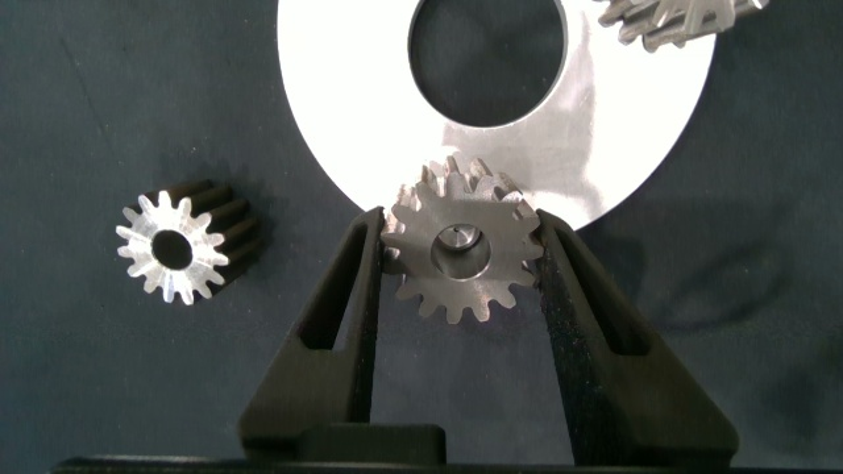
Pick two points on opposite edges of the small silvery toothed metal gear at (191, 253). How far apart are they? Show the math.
Actual span ≈ 4.0 cm
Opposite edges: (175, 187), (203, 297)
Span in pixels = √((203 - 175)² + (297 - 187)²) = 114 px
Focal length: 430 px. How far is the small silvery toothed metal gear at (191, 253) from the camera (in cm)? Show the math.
Depth = focal length × actual span / span in pixels = 430 × 4.0 / 114 = 15.1 cm
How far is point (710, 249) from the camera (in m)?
0.16
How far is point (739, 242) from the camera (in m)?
0.15
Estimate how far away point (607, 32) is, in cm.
13.3
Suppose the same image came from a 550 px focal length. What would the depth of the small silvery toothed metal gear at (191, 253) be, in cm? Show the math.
Depth = focal length × actual span / span in pixels = 550 × 4.0 / 114 = 19.3 cm
